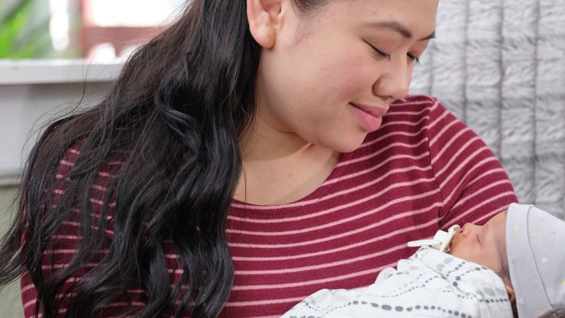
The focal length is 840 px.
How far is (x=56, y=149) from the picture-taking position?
38.2 inches

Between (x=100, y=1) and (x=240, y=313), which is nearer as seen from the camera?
(x=240, y=313)

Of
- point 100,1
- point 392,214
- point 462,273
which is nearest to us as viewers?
point 462,273

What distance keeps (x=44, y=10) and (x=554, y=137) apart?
1.86 m

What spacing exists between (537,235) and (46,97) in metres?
0.86

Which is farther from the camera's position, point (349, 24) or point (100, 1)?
point (100, 1)

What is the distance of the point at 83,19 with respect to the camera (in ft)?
9.16

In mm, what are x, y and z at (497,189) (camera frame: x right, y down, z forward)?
(262, 38, 1013)

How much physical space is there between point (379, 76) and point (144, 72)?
0.29 metres

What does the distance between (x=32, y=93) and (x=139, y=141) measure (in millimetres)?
484

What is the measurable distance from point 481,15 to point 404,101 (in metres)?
0.29

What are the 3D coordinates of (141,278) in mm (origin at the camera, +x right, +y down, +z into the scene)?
(-151, 128, 918)

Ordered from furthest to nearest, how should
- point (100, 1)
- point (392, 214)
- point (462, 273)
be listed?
point (100, 1)
point (392, 214)
point (462, 273)

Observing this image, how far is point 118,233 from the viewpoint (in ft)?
2.98

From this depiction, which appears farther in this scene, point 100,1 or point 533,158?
point 100,1

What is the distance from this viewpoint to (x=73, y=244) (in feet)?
3.02

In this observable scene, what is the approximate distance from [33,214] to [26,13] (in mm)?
1440

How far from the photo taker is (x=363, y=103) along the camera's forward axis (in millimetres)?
934

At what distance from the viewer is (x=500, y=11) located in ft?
4.23

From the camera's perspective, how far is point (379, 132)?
42.4 inches

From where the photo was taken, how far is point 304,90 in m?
0.92

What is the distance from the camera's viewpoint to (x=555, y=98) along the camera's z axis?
49.6 inches

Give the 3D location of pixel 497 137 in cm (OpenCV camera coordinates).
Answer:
(34, -3, 130)
